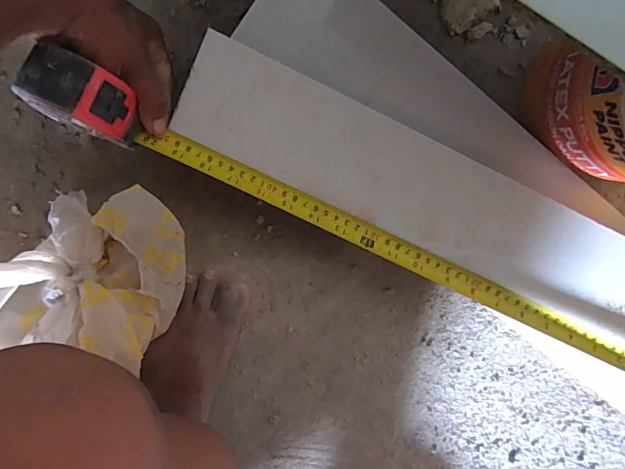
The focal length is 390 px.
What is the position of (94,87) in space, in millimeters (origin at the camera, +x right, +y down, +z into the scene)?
(-148, -100, 263)

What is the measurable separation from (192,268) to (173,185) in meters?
0.088

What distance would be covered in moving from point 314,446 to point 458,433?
167 millimetres

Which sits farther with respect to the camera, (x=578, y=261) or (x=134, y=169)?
(x=134, y=169)

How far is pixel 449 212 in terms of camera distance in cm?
34.5

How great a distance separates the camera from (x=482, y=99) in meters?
0.343

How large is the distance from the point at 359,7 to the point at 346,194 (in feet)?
0.521

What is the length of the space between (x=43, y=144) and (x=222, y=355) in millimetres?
279

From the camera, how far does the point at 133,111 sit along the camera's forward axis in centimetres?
29.9

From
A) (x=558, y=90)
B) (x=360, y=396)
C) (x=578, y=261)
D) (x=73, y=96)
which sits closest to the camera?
(x=73, y=96)

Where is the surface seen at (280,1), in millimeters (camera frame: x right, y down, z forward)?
(-28, -201, 329)

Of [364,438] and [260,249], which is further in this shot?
[364,438]

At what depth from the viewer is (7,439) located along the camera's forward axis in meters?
0.092

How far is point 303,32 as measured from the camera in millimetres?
336

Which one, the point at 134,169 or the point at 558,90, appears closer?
the point at 558,90

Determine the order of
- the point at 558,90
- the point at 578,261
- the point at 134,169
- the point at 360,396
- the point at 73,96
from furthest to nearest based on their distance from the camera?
the point at 360,396
the point at 134,169
the point at 578,261
the point at 558,90
the point at 73,96

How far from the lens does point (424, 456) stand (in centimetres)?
47.3

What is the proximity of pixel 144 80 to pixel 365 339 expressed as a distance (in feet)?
1.082

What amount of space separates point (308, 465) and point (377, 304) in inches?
8.41

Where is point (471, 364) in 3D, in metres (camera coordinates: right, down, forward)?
(0.177, 0.142, 0.446)

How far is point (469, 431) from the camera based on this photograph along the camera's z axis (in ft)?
1.527

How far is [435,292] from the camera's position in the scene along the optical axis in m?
0.428

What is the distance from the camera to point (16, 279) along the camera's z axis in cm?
37.2
